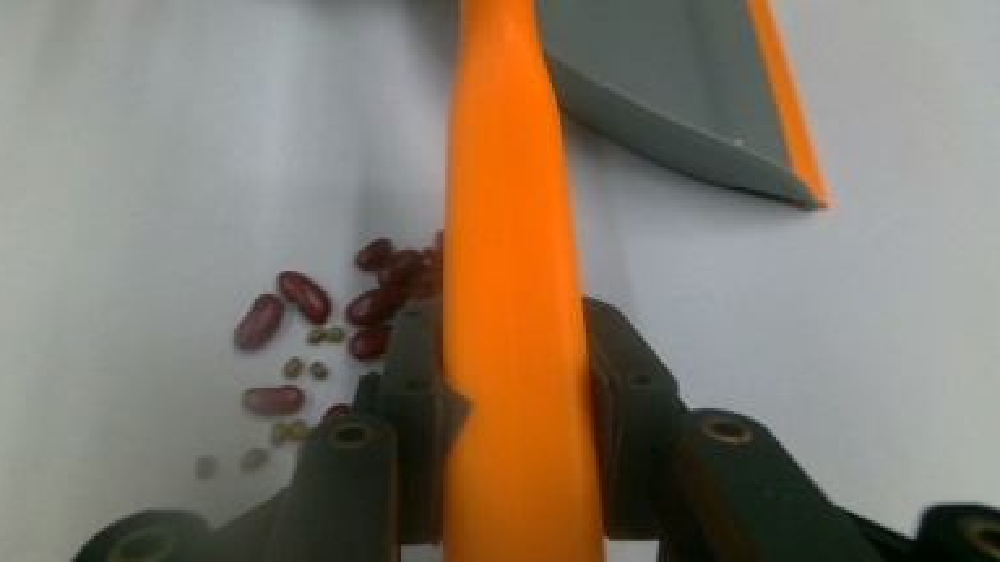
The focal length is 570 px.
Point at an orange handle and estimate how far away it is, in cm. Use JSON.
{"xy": [524, 511], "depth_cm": 7.3}
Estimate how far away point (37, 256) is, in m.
0.150
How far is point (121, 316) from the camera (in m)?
0.146
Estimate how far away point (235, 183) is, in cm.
16.9
